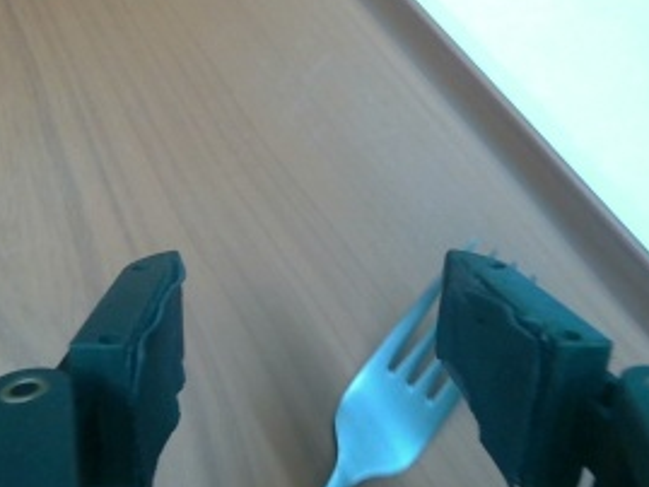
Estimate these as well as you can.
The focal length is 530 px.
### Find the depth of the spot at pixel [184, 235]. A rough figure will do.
16 cm

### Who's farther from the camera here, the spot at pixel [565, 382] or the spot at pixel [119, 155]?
the spot at pixel [119, 155]

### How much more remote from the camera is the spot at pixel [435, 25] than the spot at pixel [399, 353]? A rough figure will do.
3 cm

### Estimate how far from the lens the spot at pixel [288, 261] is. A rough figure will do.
16 cm

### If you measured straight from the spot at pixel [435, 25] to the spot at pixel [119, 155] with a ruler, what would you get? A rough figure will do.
11 cm

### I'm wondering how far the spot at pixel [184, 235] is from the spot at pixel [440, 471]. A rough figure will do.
10 cm

